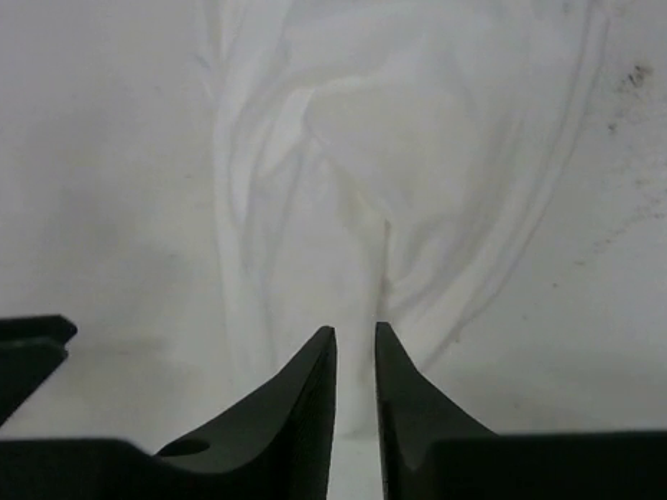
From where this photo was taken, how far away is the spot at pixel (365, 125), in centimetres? It's 26.0 cm away.
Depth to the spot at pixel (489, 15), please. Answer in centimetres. It's 22.3 cm away.
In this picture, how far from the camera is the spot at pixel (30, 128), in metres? Somewhere near 0.474 m.
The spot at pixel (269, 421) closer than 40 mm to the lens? no
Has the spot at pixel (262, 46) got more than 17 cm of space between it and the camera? yes
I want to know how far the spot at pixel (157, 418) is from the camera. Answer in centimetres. Somewhere near 35.2 cm.
